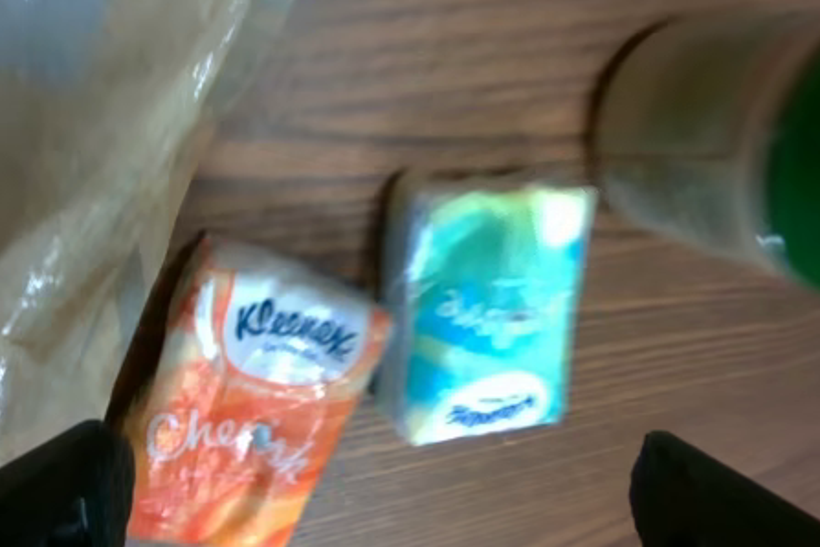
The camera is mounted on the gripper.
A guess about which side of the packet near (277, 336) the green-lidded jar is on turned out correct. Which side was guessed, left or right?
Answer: right
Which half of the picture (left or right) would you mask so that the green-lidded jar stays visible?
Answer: left
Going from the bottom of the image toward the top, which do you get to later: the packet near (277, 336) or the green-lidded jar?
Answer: the green-lidded jar
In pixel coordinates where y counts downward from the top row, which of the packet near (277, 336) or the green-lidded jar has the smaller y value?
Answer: the green-lidded jar
